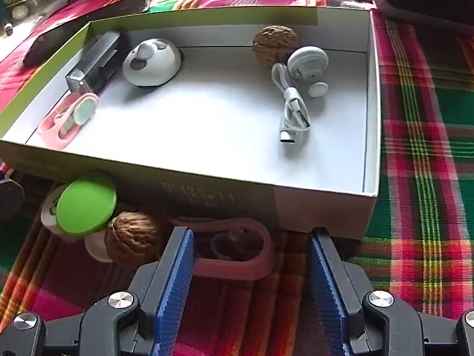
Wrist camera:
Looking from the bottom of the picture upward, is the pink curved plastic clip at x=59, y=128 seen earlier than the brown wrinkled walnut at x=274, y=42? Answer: yes
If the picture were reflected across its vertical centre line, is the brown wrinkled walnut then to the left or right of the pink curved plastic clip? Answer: left
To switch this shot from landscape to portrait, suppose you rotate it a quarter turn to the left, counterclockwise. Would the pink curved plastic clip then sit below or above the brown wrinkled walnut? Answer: below
